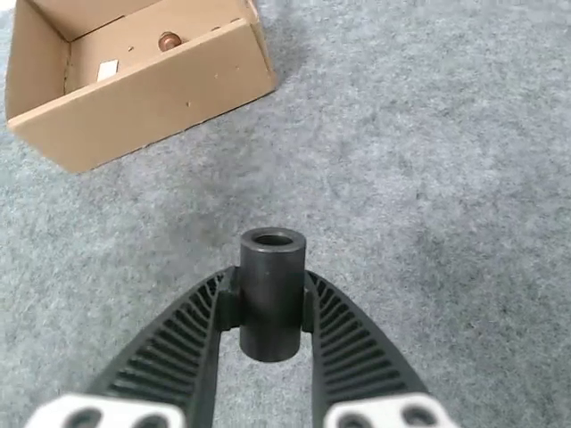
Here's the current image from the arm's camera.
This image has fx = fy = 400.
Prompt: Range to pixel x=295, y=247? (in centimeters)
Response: Approx. 10.9 centimeters.

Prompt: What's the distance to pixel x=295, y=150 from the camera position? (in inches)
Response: Approx. 11.7 inches.

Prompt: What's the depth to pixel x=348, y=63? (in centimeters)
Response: Approx. 32.3 centimeters.

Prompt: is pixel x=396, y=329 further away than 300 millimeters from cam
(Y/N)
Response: N.

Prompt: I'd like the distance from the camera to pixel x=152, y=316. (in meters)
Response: Approx. 0.264 meters.

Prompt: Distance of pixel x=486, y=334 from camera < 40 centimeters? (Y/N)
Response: Y.

